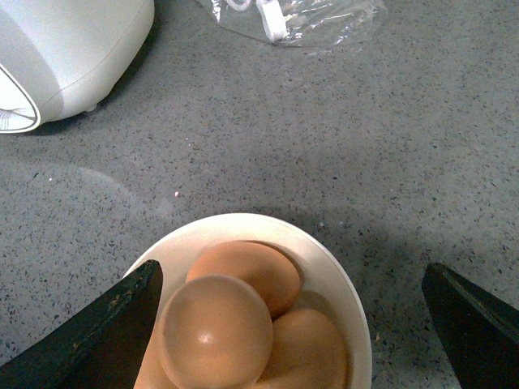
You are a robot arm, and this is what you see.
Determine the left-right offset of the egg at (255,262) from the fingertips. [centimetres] left 1.0
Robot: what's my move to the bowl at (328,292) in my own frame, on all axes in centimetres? right 2.3, down 4.1 and forward 3.0
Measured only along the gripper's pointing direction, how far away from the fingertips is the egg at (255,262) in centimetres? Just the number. 4.3
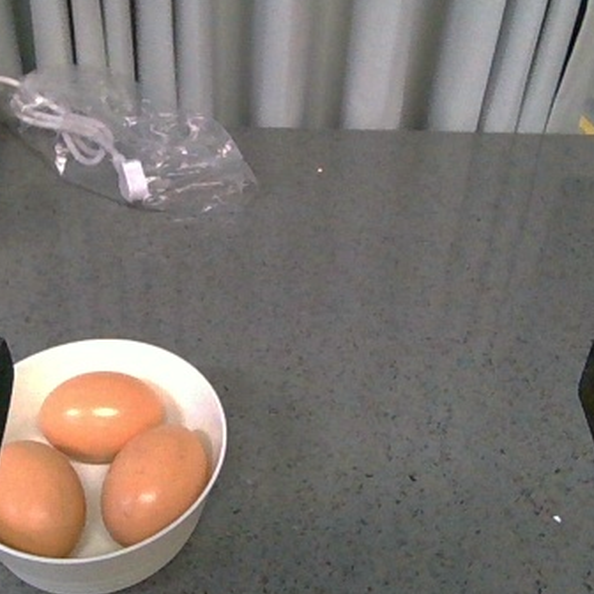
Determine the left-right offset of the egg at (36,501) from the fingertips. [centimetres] left 8.6
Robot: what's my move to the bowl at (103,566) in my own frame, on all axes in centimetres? left 5.6, down 18.6 and forward 8.5
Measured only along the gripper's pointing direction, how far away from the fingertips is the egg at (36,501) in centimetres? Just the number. 10.9
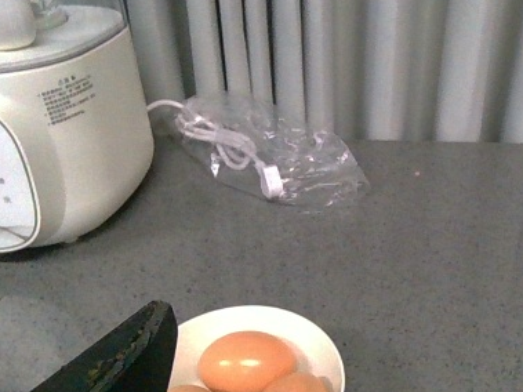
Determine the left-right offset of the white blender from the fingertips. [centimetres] left 24.2
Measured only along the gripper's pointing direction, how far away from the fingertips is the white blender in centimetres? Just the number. 29.3
